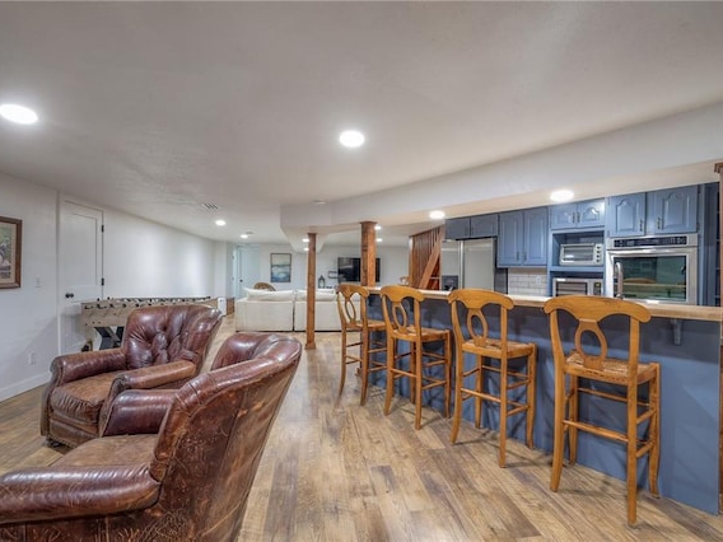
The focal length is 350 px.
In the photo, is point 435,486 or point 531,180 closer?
point 435,486

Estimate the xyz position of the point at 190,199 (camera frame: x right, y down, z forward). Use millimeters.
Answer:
(-2131, -899, 4464)

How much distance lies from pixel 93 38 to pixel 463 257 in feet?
14.1

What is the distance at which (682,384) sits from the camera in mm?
1879

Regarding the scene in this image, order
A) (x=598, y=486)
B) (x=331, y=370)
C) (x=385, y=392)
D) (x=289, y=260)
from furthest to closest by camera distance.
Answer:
(x=289, y=260), (x=331, y=370), (x=385, y=392), (x=598, y=486)

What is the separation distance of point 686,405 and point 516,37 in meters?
2.07

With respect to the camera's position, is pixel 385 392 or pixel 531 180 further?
pixel 385 392

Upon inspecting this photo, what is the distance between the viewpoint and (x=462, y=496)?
75.3 inches

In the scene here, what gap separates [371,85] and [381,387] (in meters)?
2.94

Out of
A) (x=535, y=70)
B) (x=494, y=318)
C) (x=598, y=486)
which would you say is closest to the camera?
(x=535, y=70)

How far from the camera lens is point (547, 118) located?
2.09 metres

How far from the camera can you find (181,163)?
9.90 feet

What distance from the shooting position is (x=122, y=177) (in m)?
3.48

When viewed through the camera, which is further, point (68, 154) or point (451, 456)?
point (68, 154)

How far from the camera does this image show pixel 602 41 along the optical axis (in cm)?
137

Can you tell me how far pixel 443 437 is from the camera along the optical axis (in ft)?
8.60

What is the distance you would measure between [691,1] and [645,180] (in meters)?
1.46

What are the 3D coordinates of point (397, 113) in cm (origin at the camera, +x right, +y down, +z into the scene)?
(21, -91, 205)

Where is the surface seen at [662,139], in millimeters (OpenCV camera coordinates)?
(1831, -801, 2097)

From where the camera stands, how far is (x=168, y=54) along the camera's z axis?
150 centimetres

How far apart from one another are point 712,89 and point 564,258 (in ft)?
7.94

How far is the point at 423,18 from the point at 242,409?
57.8 inches

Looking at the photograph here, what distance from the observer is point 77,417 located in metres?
2.21
